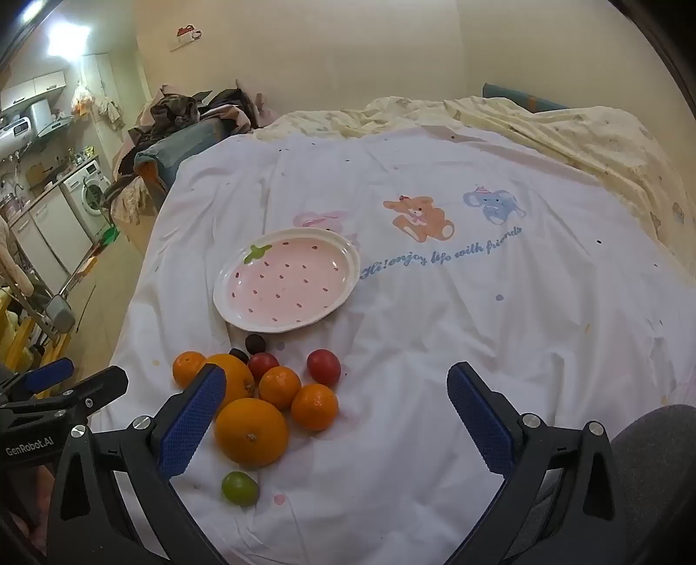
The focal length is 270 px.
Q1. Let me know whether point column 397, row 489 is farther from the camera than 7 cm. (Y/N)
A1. Y

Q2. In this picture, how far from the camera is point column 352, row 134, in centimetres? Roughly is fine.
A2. Close to 85 cm.

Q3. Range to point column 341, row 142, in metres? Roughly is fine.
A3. I'd say 0.75 m.

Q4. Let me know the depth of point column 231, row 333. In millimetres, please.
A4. Estimated at 305 mm.

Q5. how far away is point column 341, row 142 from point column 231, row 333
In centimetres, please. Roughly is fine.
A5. Looks like 69 cm.

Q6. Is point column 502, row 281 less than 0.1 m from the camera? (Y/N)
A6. N

